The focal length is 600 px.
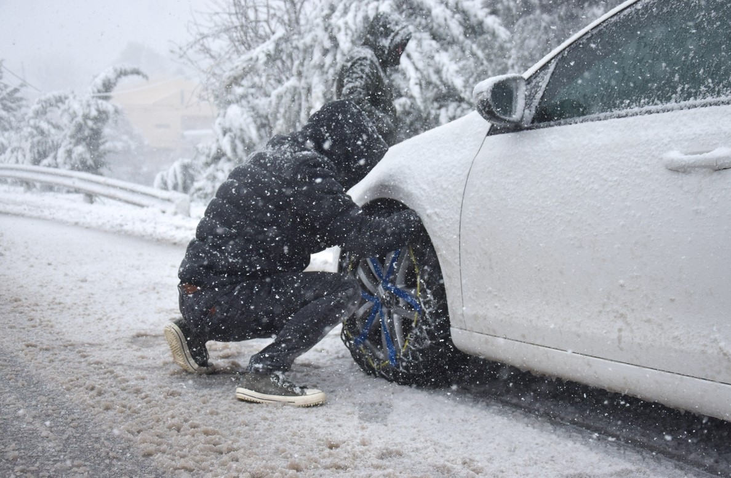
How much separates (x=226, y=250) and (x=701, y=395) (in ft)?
6.37

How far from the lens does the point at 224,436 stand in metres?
2.19

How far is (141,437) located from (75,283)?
3270 mm

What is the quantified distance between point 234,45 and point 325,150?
33.3ft

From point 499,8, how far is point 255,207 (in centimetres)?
683

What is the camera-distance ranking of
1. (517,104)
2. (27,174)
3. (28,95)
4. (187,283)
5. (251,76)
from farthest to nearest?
(28,95)
(27,174)
(251,76)
(187,283)
(517,104)

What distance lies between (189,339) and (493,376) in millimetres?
1553

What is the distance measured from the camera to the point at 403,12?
8.17 m

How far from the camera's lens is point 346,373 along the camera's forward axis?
3172 millimetres

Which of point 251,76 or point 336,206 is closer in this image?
point 336,206

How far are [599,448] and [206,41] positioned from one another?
41.4 feet

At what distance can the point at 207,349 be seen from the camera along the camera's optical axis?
353cm

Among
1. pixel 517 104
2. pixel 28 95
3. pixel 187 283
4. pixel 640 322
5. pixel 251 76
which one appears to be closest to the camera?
pixel 640 322

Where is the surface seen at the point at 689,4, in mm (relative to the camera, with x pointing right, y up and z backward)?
(1034, 750, -1903)

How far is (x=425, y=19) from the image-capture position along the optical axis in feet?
26.5

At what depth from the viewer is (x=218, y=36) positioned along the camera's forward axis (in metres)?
12.2

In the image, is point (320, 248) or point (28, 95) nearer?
point (320, 248)

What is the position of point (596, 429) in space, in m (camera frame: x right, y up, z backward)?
(0.92, -0.76, -2.36)

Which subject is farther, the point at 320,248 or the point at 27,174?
the point at 27,174

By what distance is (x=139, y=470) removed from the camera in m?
1.91

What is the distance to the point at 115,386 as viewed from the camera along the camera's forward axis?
2713 millimetres

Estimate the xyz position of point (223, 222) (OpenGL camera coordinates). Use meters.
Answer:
(-0.66, 0.08, -2.77)

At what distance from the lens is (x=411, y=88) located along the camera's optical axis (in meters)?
7.61
